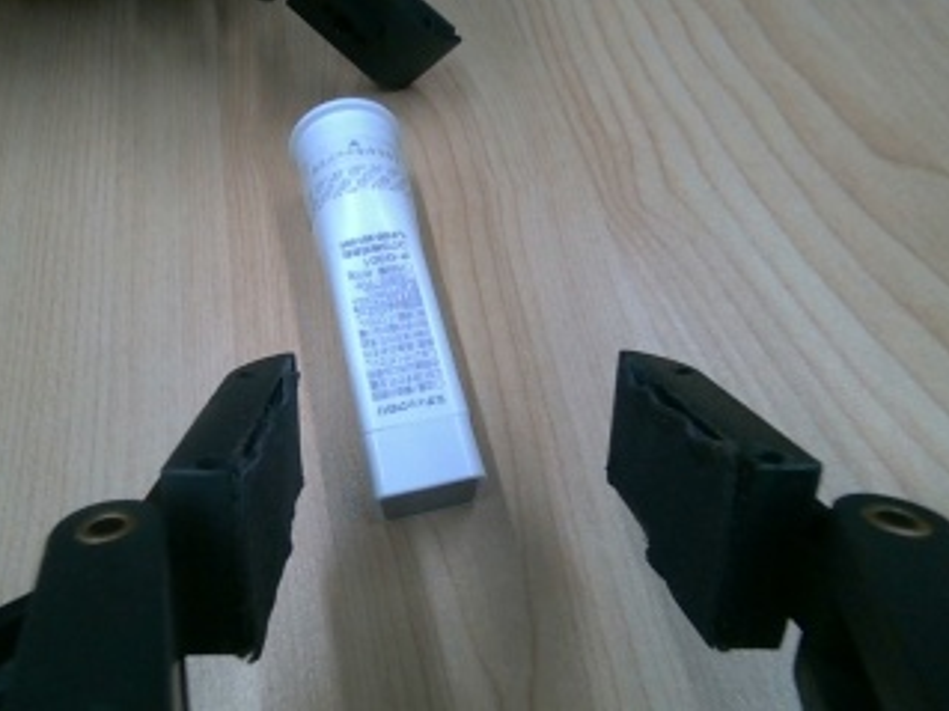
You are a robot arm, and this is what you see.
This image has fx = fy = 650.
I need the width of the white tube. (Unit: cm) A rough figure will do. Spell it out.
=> Two centimetres.
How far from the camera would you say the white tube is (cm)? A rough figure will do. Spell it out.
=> Fourteen centimetres.
